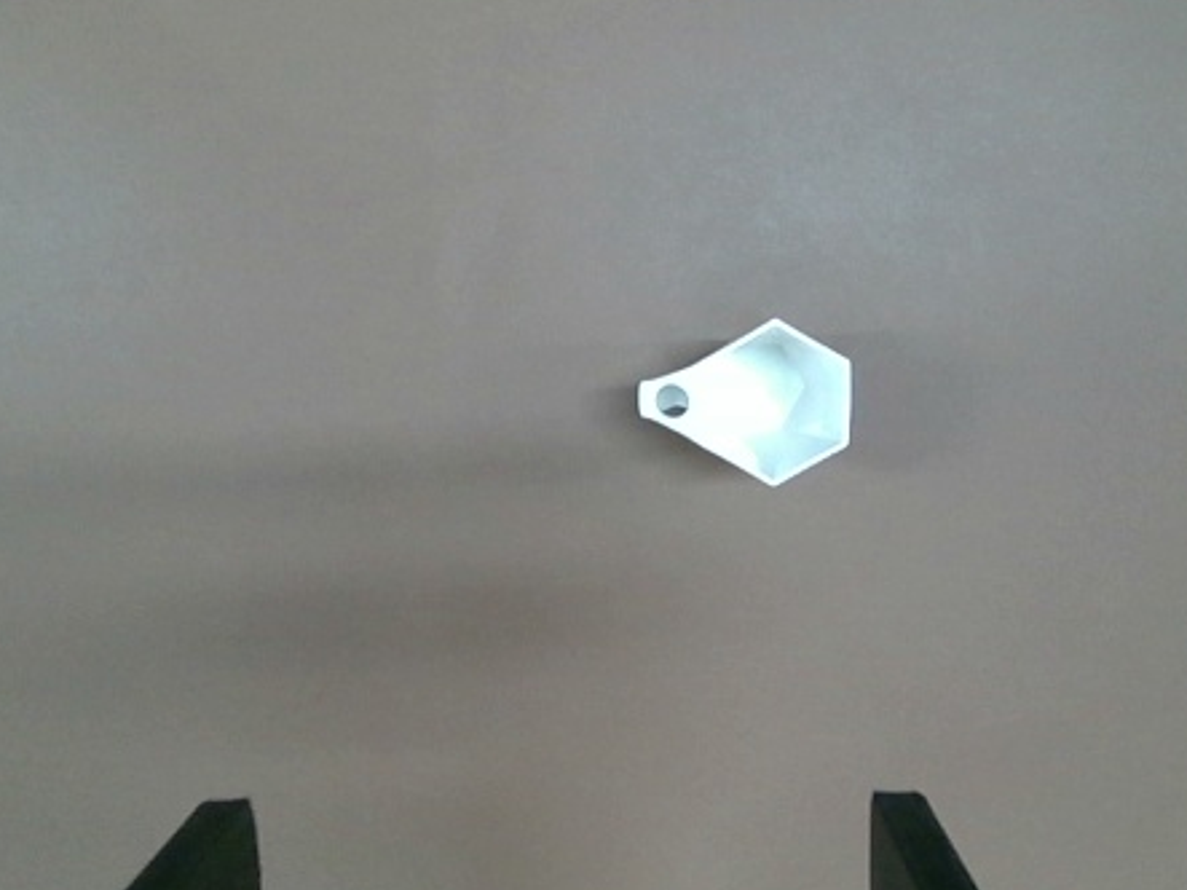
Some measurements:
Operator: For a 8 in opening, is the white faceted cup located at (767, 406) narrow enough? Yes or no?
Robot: Yes.
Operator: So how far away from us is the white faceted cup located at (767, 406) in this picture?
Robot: 59.8 cm.
